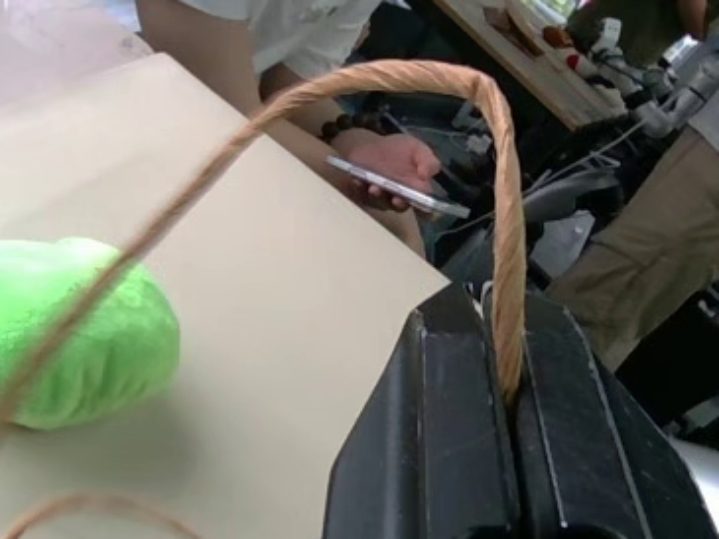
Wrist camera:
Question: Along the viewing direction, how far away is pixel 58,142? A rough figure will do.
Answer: It's about 17 in away.

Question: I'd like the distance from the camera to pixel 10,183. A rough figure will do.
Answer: 15 in.

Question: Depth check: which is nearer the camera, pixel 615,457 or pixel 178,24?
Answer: Pixel 615,457 is in front.

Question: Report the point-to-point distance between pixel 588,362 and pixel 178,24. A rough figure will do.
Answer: The distance is about 27 in.

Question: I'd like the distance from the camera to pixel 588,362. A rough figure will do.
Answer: Roughly 3 in.

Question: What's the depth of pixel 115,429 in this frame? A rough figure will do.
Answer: Its depth is about 12 in.

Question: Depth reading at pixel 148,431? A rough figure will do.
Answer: Roughly 13 in.

